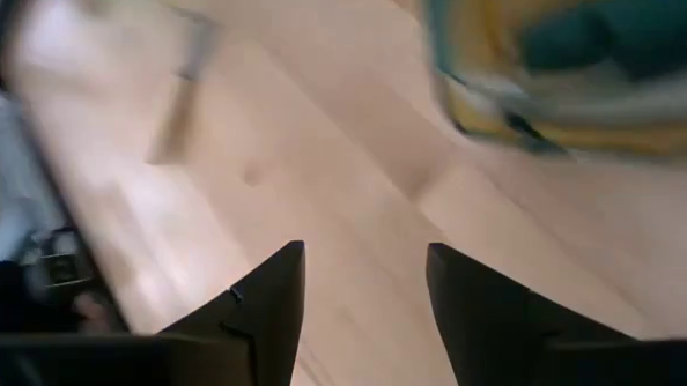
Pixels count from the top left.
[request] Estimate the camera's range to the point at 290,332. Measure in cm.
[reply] Approximately 8.4 cm.
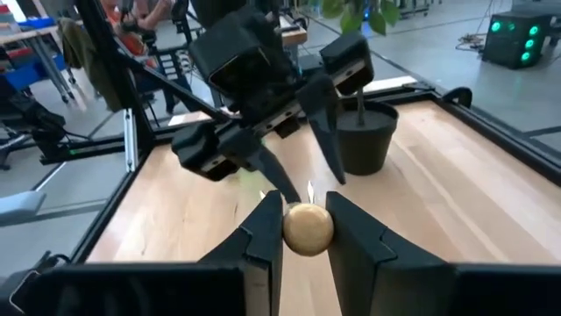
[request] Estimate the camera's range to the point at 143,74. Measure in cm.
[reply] Approximately 61.7 cm.
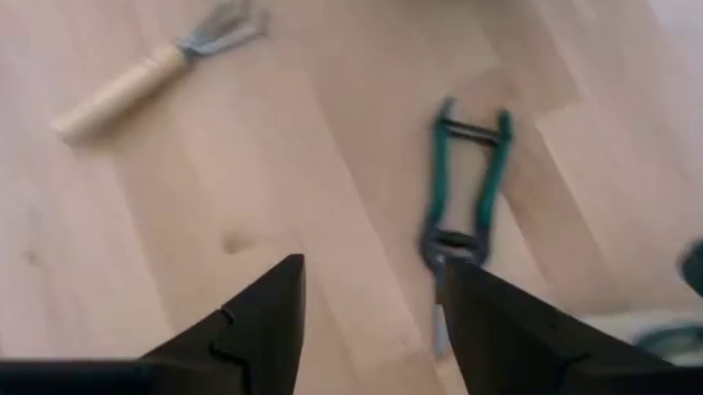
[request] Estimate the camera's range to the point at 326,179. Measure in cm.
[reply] Approximately 27.4 cm.
